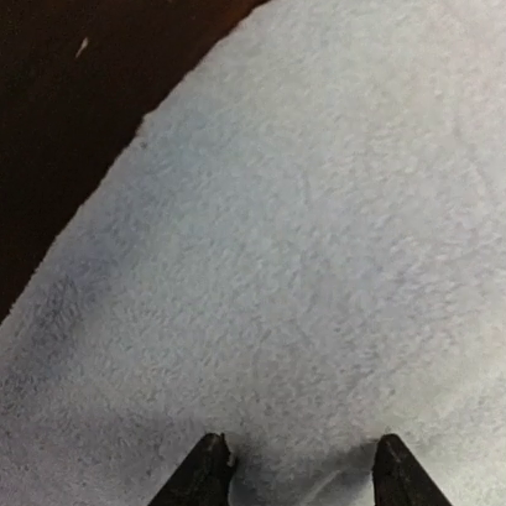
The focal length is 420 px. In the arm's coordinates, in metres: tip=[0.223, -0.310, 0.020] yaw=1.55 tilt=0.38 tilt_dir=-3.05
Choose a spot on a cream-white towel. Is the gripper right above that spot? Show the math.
Cream-white towel: at (396, 218)
Spot straight below the gripper: (300, 443)
Offset right in the picture ≈ 0.022 m
Offset up in the picture ≈ 0.057 m
Picture right, in the arm's axes = (cos(yaw), sin(yaw)) = (cos(1.55), sin(1.55)) = (0.021, 1.000)
Picture up, in the arm's axes = (-sin(yaw), cos(yaw)) = (-1.000, 0.021)
Move = offset right × picture right + offset up × picture up = 0.022 × (0.021, 1.000) + 0.057 × (-1.000, 0.021) = (-0.057, 0.023) m
Goal = tip + move = (0.223, -0.310) + (-0.057, 0.023) = (0.166, -0.287) m
Distance to move = √((-0.057)² + 0.023²) = 0.061 m
Lined up (within 0.02 m)? 0.061 ≥ 0.02, so no
